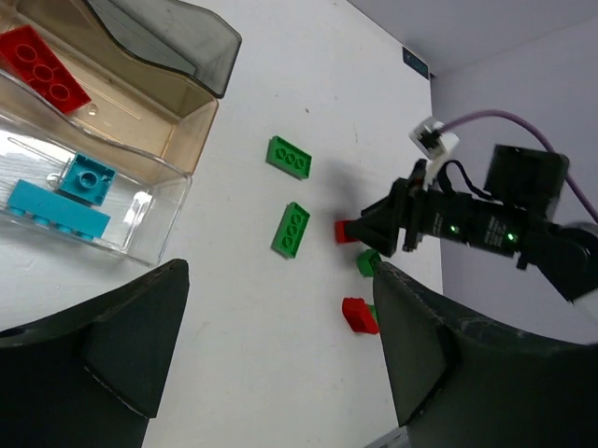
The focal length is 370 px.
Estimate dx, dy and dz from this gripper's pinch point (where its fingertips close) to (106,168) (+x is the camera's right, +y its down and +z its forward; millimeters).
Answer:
(-145, -64, 144)

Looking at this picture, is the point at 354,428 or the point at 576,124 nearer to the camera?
the point at 354,428

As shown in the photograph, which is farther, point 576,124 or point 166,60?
point 576,124

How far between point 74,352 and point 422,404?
0.082 m

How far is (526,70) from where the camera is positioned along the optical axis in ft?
2.360

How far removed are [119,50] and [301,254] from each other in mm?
297

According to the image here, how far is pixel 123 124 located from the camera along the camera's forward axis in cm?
33.3

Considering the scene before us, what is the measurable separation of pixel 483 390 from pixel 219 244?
35.0 centimetres

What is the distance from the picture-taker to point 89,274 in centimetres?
30.4

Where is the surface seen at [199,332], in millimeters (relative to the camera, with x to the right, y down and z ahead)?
(-93, 106, 369)

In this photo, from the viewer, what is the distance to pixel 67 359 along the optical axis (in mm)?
72

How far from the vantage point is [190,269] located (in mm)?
368

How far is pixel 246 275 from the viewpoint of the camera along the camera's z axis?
41.4 centimetres

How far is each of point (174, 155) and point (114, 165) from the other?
5.2 cm

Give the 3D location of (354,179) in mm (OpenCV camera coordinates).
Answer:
(97, -74, 570)

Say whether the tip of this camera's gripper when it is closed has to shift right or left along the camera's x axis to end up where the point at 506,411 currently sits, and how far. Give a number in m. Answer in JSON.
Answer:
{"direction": "right", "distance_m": 0.040}

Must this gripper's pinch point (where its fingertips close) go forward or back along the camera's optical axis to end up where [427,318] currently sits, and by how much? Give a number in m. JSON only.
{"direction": "back", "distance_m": 0.062}

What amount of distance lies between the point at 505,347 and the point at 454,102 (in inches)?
34.51

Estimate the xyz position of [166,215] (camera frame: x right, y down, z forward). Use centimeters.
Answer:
(-10.3, -1.0, 30.1)

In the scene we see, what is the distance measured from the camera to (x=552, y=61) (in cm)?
68.9

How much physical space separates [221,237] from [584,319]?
646 mm

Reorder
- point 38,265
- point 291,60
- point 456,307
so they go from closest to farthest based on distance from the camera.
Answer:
point 456,307 < point 38,265 < point 291,60

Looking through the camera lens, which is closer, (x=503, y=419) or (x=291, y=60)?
(x=503, y=419)

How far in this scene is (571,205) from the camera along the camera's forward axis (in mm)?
654

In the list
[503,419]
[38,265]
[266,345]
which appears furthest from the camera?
[266,345]

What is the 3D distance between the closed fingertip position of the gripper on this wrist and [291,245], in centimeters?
30.1

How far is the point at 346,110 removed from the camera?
1.874ft
